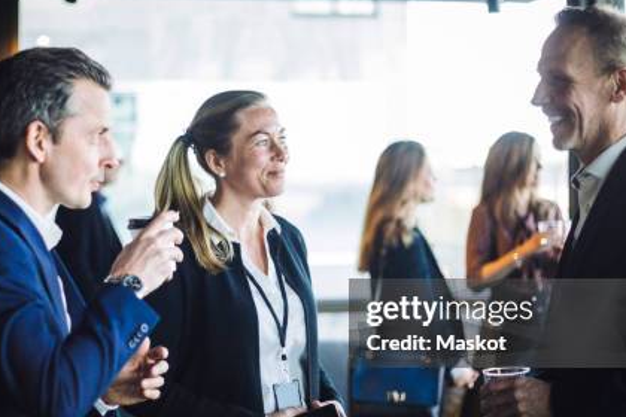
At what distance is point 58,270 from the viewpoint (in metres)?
1.78

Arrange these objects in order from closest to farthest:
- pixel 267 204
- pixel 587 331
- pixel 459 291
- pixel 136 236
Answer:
pixel 136 236
pixel 587 331
pixel 267 204
pixel 459 291

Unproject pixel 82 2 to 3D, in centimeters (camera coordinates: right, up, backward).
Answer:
(-225, 202, -997)

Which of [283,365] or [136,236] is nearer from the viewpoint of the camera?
[136,236]

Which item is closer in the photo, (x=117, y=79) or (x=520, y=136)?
(x=520, y=136)

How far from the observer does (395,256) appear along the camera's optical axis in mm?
4146

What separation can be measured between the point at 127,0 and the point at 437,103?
483cm

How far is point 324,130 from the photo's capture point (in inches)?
394

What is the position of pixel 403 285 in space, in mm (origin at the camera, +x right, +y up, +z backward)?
(359, -306, -4110)

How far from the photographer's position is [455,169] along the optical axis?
7.40m

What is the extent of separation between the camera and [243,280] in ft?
7.35

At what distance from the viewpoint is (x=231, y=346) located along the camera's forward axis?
2.17m

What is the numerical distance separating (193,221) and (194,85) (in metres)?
8.54

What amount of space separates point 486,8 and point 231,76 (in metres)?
6.25

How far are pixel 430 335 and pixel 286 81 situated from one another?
7744mm

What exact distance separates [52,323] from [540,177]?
3.49 m

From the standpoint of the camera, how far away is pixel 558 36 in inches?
83.4

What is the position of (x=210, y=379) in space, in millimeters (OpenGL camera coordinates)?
(-218, -364, -2175)

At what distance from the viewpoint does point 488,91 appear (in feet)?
17.5

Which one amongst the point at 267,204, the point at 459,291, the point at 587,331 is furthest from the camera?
the point at 459,291

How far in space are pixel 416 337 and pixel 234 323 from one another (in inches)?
85.0

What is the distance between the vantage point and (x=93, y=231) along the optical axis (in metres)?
3.69

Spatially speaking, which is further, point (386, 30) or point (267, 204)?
point (386, 30)
